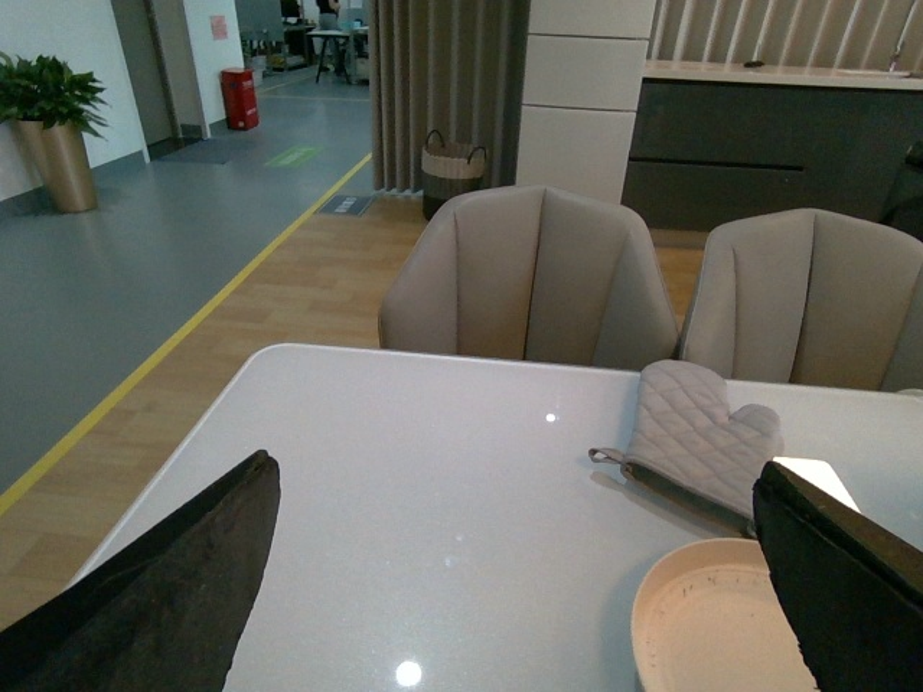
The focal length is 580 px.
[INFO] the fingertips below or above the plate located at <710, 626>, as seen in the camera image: Above.
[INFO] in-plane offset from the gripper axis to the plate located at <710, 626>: Right: 0.185 metres, down: 0.336 metres.
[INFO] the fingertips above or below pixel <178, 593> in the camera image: Above.
